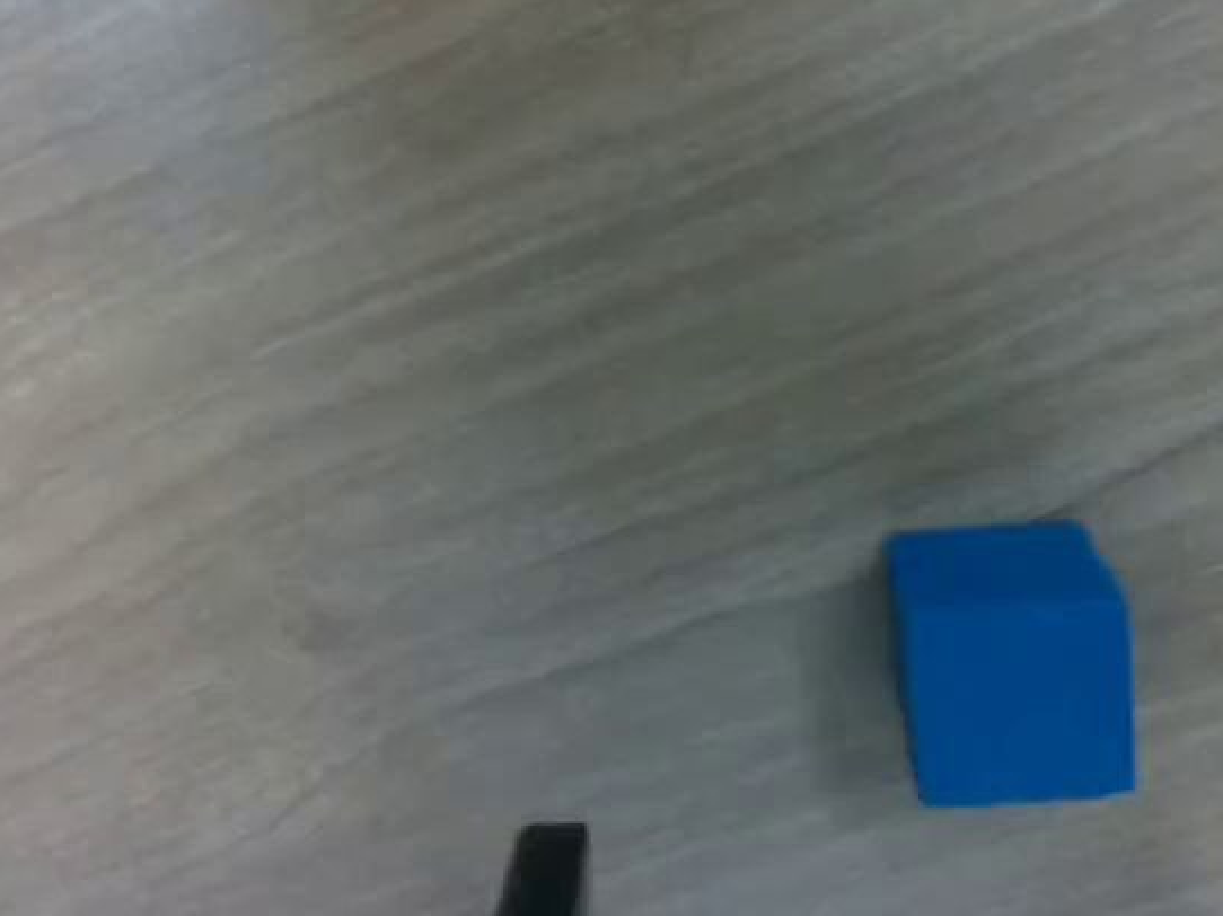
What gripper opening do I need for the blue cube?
2.6 cm.
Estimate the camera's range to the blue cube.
15.8 cm.
